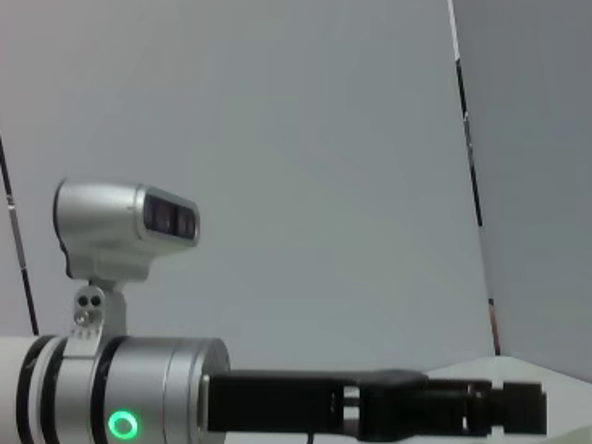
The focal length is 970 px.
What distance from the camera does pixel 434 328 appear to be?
912mm

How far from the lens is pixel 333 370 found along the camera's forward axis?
902 millimetres

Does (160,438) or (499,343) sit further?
(499,343)

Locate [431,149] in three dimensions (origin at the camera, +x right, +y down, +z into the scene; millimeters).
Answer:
(125, -67, 893)

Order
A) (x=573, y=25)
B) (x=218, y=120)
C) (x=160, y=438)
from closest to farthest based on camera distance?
(x=160, y=438)
(x=573, y=25)
(x=218, y=120)

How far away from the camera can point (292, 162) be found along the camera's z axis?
86.2 cm

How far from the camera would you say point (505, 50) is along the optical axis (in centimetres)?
82.0

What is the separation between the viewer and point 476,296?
0.919 meters

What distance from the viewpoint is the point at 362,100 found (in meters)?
0.872

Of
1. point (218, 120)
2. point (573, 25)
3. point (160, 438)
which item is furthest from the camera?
point (218, 120)

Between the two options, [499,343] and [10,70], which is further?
[499,343]

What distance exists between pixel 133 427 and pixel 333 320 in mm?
457

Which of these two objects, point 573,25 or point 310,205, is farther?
point 310,205

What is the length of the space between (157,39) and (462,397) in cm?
48.1

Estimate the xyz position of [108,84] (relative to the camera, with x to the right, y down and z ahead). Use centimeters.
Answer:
(-15.1, -11.2, 81.5)

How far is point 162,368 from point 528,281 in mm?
491

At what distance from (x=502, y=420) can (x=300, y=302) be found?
0.438m

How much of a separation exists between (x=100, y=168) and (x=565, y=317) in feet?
1.336

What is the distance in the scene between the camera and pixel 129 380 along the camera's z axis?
0.444 meters

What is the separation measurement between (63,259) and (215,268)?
12.4 cm

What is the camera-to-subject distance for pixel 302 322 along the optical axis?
2.883 feet

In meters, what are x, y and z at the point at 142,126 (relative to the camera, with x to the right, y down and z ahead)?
(-0.126, -0.079, 0.826)

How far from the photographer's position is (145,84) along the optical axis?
0.823 metres
